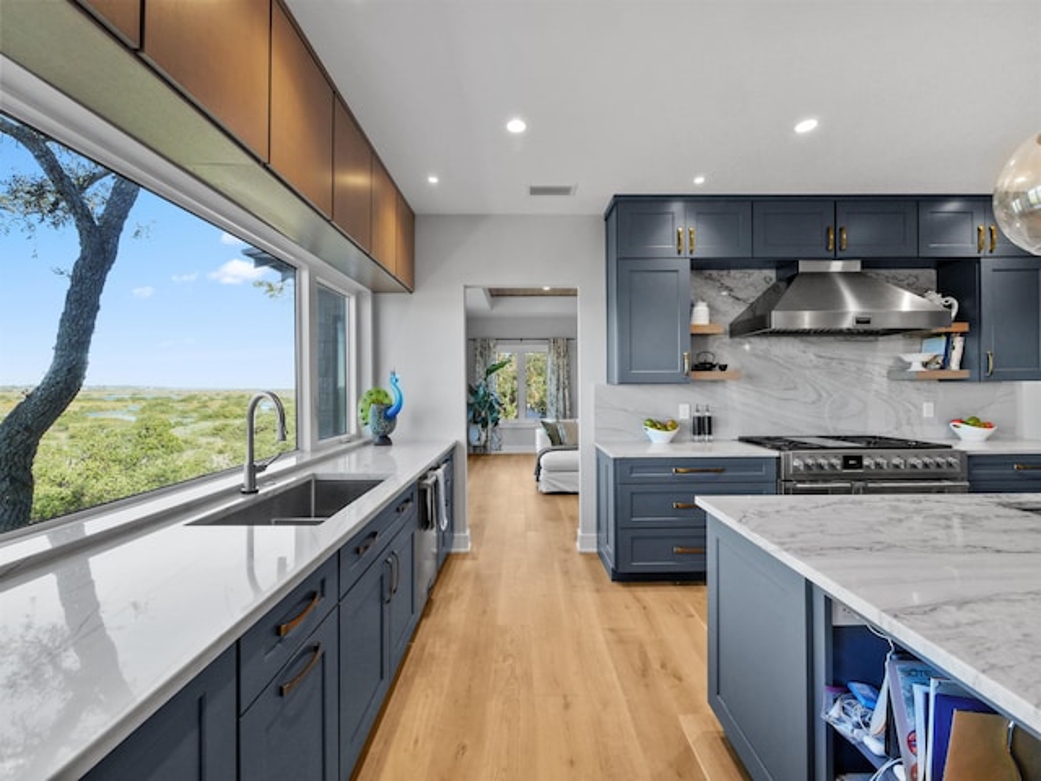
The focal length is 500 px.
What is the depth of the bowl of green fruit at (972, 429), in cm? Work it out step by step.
Edge pixels: (949, 427), (996, 427)
Real size ~ 33.8 cm
Apparent size = 996 - 949 = 47 px
Distance from the camera = focal length * real size / apparent size = 500 * 33.8 / 47 = 359.6 cm
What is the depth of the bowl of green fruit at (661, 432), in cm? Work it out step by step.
Edge pixels: (643, 428), (679, 428)
Real size ~ 25.2 cm
Apparent size = 679 - 643 = 36 px
Distance from the camera = focal length * real size / apparent size = 500 * 25.2 / 36 = 350.0 cm
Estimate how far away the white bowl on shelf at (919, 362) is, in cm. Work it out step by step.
Edge pixels: (899, 358), (938, 357)
Real size ~ 28.2 cm
Apparent size = sqrt((938 - 899)**2 + (358 - 357)**2) = 39 px
Distance from the camera = focal length * real size / apparent size = 500 * 28.2 / 39 = 361.5 cm
